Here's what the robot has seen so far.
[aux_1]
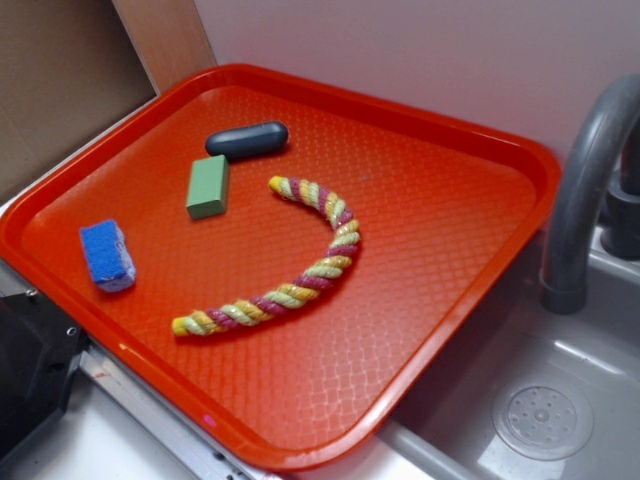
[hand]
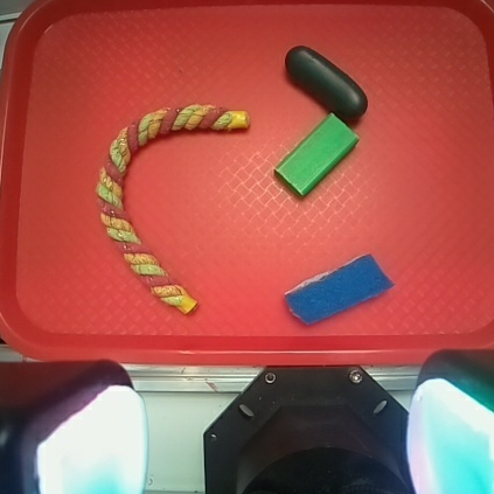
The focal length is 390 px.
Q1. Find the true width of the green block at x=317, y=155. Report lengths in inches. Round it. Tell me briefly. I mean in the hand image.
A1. The green block at x=317, y=155 is approximately 1 inch in width.

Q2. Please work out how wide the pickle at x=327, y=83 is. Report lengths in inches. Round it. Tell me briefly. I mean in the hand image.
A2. From the image, the width of the pickle at x=327, y=83 is estimated at 1 inch.

